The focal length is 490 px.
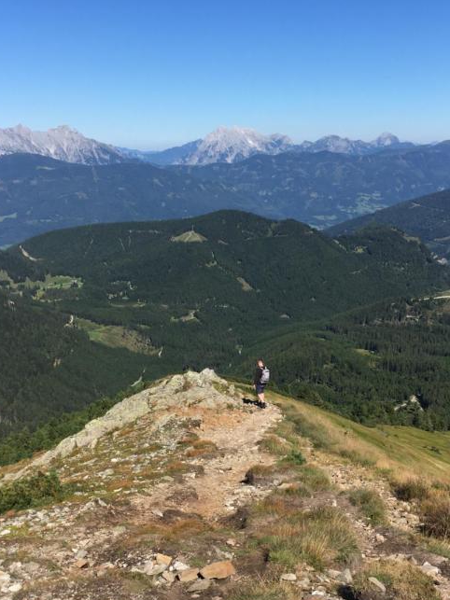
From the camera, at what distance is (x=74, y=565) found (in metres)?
16.6

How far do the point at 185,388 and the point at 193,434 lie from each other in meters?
16.4

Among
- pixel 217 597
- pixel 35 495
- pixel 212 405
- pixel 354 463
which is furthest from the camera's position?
pixel 212 405

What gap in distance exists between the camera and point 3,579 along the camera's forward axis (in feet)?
51.2

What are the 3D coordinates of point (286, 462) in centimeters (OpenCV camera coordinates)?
(383, 1038, 3004)

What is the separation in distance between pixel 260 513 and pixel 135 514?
224 inches

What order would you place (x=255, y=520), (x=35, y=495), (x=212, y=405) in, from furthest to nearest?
(x=212, y=405) > (x=35, y=495) > (x=255, y=520)

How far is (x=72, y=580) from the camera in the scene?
51.2 feet

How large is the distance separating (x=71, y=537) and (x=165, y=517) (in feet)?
14.4

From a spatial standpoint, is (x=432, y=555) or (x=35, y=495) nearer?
(x=432, y=555)

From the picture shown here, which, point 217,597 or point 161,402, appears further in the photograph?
point 161,402

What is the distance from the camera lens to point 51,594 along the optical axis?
14.7 m

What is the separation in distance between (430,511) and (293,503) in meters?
6.29

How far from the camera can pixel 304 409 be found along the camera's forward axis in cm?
6089

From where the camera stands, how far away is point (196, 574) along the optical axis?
50.9 feet

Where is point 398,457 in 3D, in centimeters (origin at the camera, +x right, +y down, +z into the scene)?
(2254, 2097, 6244)

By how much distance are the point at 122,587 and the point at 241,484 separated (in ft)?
41.5

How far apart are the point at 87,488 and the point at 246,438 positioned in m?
13.6

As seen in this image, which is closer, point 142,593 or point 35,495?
point 142,593

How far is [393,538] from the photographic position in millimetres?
19060

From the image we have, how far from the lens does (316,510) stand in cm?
2159

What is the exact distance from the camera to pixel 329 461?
3162 cm

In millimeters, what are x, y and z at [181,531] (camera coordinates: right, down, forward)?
(-1798, 9711, 19626)
